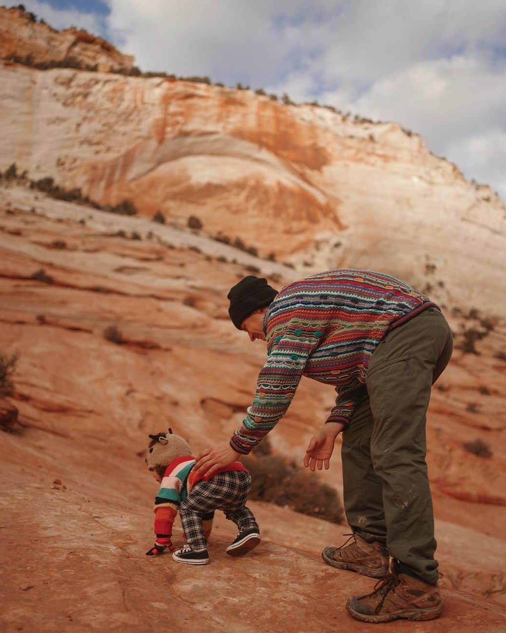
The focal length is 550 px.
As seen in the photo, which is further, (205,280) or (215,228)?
(215,228)

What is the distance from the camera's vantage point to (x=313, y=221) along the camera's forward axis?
97.9 feet

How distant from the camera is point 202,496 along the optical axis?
2.52m

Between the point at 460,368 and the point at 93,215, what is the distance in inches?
545

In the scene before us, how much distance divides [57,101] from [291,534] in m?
28.5

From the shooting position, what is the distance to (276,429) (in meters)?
9.51

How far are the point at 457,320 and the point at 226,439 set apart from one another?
1815cm

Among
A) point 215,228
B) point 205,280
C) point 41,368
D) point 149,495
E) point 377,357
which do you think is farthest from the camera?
point 215,228

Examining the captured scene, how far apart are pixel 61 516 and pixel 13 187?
70.1 feet

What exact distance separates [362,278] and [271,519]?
12.1ft

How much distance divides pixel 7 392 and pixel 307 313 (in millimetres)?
5890

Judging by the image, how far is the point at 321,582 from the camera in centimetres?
236

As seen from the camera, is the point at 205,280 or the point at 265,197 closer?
the point at 205,280

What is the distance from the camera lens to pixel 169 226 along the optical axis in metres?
24.8

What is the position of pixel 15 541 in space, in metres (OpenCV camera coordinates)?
(-1.01, 0.95, 2.34)

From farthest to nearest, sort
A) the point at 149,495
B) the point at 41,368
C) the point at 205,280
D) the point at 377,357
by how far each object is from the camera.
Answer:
the point at 205,280 → the point at 41,368 → the point at 149,495 → the point at 377,357

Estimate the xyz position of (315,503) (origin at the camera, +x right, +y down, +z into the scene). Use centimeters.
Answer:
(72, 216, 639)

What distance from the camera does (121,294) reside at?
12927mm

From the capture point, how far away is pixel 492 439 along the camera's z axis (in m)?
11.3

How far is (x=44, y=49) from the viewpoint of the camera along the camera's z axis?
1511 inches

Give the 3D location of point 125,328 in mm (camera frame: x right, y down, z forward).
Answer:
(-2564, 239, 11134)

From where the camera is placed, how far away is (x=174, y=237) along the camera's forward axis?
73.4 feet

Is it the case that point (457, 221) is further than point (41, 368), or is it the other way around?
point (457, 221)
